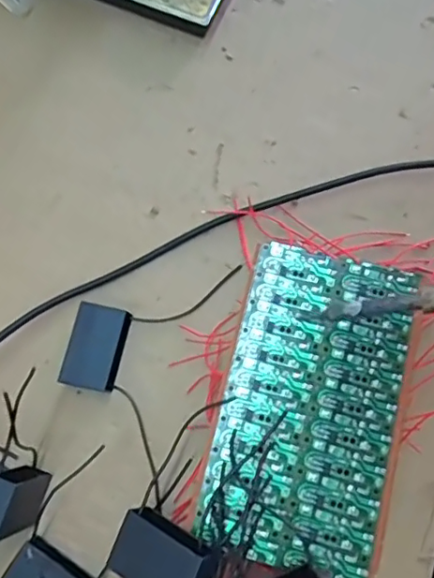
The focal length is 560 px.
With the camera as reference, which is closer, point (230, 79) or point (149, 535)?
point (149, 535)

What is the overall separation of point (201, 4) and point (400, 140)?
16.5 centimetres

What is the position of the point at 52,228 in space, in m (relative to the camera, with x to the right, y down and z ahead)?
(-0.107, -0.040, 0.377)

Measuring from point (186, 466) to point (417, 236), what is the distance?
199 millimetres

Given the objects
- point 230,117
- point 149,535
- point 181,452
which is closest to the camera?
point 149,535

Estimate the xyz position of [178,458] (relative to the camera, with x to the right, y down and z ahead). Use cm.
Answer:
(-2.2, 9.8, 33.9)

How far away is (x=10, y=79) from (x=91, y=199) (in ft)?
0.348

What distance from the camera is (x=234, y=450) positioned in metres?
0.300

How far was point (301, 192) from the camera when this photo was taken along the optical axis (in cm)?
35.1

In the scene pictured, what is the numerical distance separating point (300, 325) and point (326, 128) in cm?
14.5

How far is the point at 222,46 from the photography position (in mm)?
385

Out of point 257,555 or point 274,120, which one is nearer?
point 257,555

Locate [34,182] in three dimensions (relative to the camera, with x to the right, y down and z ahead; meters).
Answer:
(-0.122, -0.072, 0.385)

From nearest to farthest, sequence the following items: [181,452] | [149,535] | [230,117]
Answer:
1. [149,535]
2. [181,452]
3. [230,117]

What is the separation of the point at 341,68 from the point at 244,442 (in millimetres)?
248

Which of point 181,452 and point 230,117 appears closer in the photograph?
point 181,452

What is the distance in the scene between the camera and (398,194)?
34.7cm

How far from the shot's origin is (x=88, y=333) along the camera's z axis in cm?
34.3

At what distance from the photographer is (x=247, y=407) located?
304 mm

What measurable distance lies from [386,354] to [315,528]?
0.095 metres

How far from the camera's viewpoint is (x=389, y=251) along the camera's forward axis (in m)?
0.337

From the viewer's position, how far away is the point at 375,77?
371mm

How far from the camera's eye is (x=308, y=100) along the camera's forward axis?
0.371 meters
